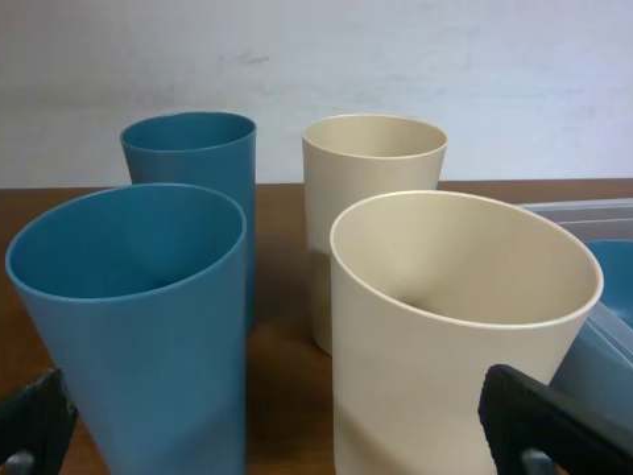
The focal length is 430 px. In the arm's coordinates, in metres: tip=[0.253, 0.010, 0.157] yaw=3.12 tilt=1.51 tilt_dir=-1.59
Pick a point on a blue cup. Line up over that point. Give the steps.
Blue cup: at (125, 263)
Spot straight below the gripper: below the picture
Error right in the picture ≈ -0.075 m
Error up in the picture ≈ 0.108 m
Picture right, in the arm's axes = (cos(yaw), sin(yaw)) = (cos(3.12), sin(3.12)) = (-1.000, 0.022)
Picture up, in the arm's axes = (-sin(yaw), cos(yaw)) = (-0.022, -1.000)
Move = error right × picture right + error up × picture up = -0.075 × (-1.000, 0.022) + 0.108 × (-0.022, -1.000) = (0.073, -0.110) m
New position = tip + move = (0.253, 0.010) + (0.073, -0.110) = (0.326, -0.100) m
Length of the move = √(0.073² + (-0.110)²) = 0.132 m
Lined up before the move (within 0.02 m)? 0.132 ≥ 0.02, so no
